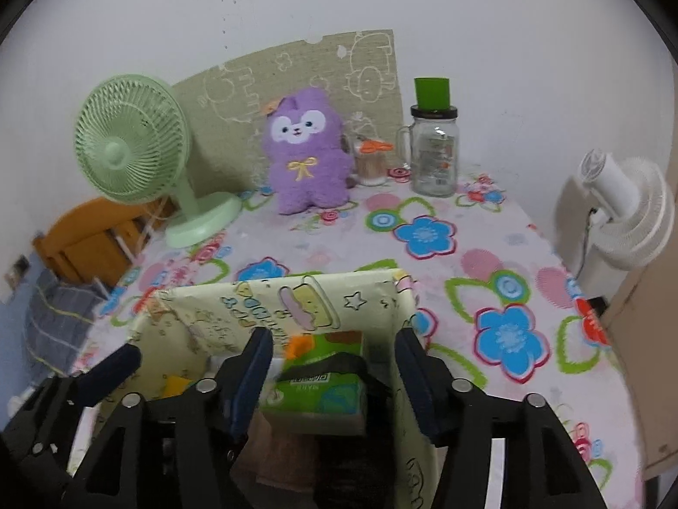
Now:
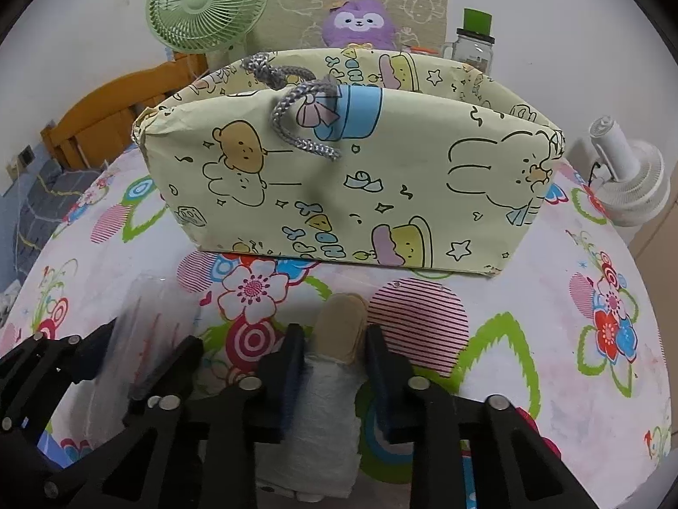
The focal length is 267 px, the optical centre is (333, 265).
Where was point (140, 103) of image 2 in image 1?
[114, 227]
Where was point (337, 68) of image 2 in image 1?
[237, 309]
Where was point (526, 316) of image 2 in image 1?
out of view
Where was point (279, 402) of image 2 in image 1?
on the gripper
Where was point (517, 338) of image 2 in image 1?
out of view
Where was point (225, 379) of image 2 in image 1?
out of view
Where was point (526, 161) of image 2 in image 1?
out of view
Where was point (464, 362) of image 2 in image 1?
out of view
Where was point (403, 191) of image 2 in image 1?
out of view
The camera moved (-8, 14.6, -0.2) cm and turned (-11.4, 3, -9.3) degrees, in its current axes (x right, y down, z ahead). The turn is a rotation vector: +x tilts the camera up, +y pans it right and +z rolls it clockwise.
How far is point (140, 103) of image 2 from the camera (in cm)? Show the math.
In image 1: (114, 227)
Lens distortion: too large to triangulate
Estimated depth ≈ 51.3 cm
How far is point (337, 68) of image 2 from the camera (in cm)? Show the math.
In image 1: (237, 309)
Lens distortion: too large to triangulate
Estimated depth ≈ 17.6 cm
